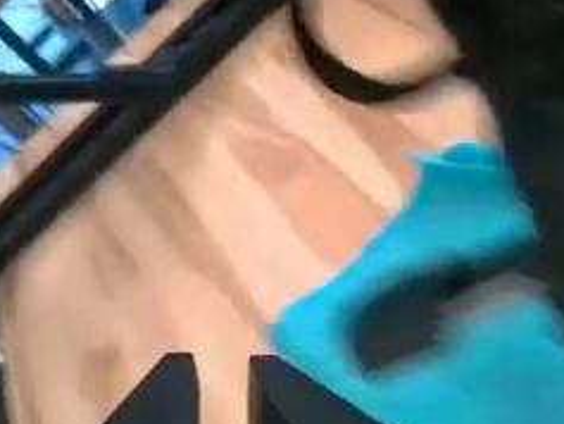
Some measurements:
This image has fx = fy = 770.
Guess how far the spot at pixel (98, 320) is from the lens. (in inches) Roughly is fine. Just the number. 21
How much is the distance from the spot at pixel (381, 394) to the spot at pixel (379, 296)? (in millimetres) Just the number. 133
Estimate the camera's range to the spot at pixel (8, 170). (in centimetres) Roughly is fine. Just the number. 77
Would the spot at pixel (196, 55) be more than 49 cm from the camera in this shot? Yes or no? Yes
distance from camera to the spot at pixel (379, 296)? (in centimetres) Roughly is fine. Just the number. 24
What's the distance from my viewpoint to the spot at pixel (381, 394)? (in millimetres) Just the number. 356
